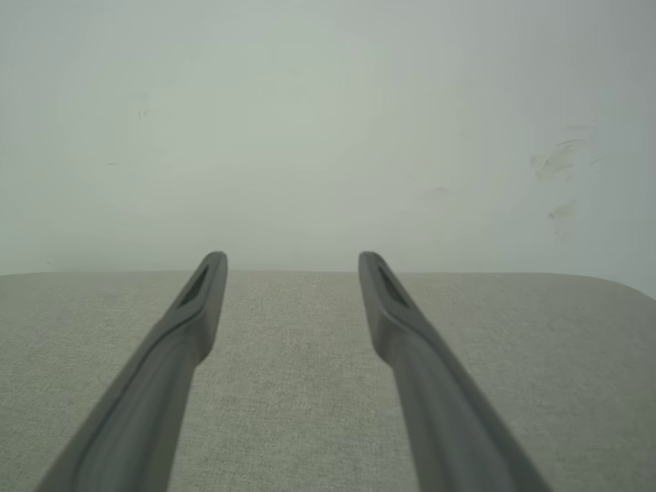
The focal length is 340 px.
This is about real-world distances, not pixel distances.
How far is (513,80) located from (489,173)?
0.478 ft

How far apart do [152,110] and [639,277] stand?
3.168ft

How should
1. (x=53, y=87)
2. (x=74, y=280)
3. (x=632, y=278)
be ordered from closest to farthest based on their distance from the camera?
1. (x=74, y=280)
2. (x=53, y=87)
3. (x=632, y=278)

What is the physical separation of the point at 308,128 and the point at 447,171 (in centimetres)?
25.6

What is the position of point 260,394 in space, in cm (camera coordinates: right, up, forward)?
(-5.7, -12.4, 27.5)

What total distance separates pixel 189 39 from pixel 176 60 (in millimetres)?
43

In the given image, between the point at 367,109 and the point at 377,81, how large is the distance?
0.045 metres

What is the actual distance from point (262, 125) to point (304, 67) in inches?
4.74

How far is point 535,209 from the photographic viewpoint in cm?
62.1

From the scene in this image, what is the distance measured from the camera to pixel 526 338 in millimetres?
340

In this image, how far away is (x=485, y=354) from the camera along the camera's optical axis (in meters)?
0.318

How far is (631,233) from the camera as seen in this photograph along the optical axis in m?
0.624

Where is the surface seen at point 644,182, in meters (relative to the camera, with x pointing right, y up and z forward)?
(0.525, 0.105, 0.588)

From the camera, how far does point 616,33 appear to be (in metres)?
0.507

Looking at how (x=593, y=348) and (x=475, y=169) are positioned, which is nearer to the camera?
(x=593, y=348)

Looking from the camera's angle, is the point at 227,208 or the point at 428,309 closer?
the point at 428,309

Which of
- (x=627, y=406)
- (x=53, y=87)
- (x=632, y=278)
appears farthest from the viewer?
(x=632, y=278)

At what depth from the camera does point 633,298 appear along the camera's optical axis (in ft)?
1.373

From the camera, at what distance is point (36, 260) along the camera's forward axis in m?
0.753

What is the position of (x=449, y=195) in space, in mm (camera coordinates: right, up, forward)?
(215, 91, 622)

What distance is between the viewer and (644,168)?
1.898 ft

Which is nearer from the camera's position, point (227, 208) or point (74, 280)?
point (74, 280)

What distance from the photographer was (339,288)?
44.5 cm
